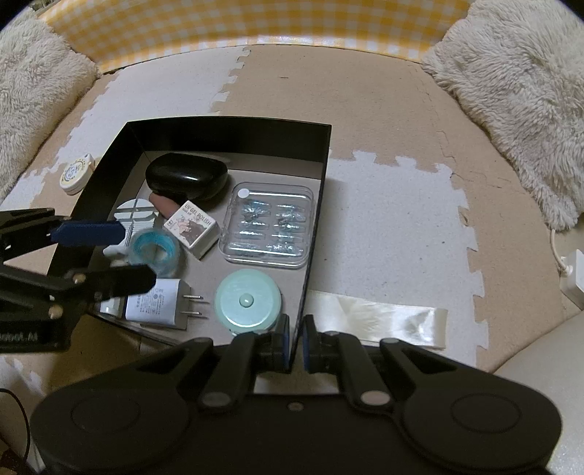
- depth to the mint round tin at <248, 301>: 19.4 cm
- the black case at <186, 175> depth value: 21.3 cm
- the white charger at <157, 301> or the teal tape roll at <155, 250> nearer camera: the white charger
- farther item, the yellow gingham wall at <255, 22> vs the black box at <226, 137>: the yellow gingham wall
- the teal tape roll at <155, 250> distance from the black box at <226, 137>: 11.8 cm
